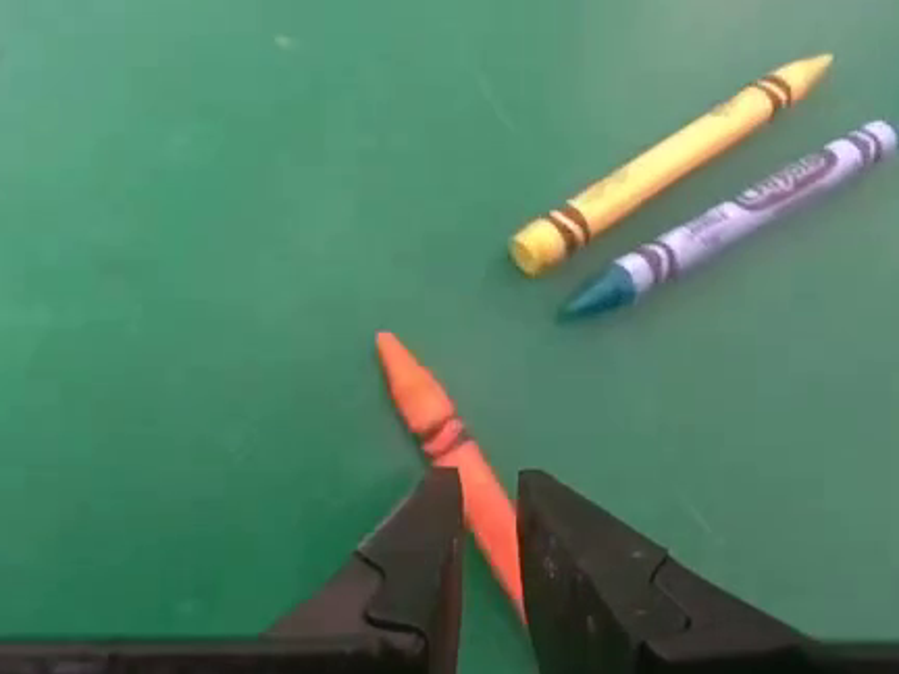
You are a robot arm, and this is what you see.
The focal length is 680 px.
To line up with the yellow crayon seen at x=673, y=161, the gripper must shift right.
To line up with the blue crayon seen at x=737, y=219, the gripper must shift right.
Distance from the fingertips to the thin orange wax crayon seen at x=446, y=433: 2 cm.
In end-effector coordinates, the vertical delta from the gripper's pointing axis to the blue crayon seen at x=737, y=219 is 4 cm up.
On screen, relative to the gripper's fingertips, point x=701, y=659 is lower.
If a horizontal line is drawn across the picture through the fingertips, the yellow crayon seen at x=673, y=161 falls above it.
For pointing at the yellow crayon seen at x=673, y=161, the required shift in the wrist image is up.
